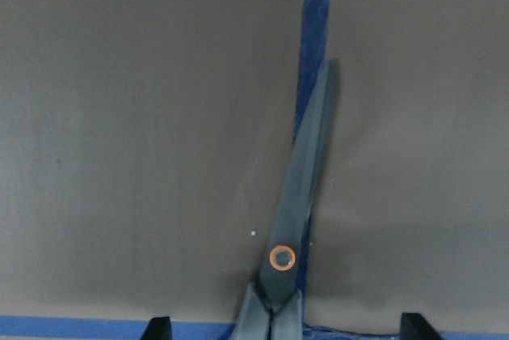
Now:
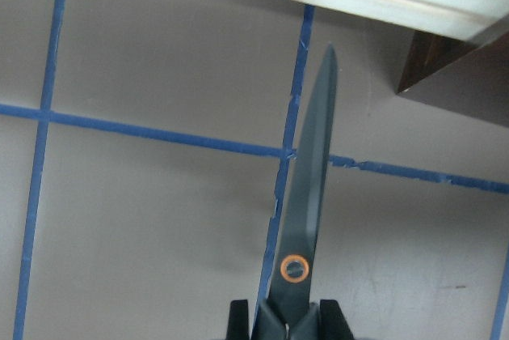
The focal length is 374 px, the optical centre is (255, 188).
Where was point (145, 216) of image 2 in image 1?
out of view
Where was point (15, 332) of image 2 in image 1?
out of view
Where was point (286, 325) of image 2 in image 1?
moved
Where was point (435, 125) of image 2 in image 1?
out of view
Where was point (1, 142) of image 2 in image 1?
out of view
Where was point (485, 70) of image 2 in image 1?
out of view
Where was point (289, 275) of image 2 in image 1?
moved
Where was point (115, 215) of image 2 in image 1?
out of view
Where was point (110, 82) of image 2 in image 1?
out of view
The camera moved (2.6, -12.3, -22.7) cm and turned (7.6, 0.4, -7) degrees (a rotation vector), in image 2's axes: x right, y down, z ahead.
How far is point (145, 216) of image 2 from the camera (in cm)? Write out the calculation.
Same point in image 1: out of view, so can't triangulate
Estimated depth: about 37.6 cm
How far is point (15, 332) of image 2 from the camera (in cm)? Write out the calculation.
Same point in image 1: out of view, so can't triangulate
Estimated depth: about 38.2 cm
